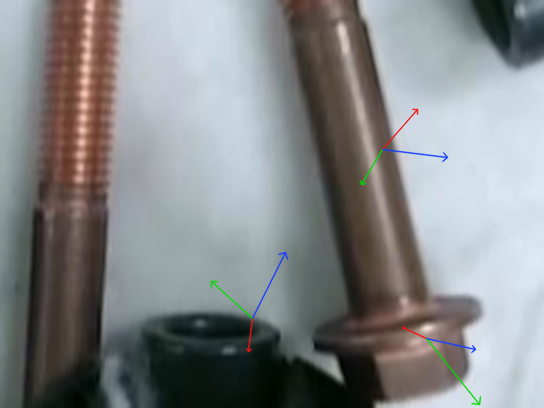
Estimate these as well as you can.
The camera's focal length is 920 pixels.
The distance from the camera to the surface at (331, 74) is 125 mm.
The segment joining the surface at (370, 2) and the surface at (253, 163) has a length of 27 mm.
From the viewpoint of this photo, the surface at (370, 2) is 132 mm away.
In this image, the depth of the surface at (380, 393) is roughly 122 mm.
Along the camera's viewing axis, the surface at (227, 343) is 117 mm out.
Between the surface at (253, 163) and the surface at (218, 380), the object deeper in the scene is the surface at (253, 163).
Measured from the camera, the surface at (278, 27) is 133 mm away.
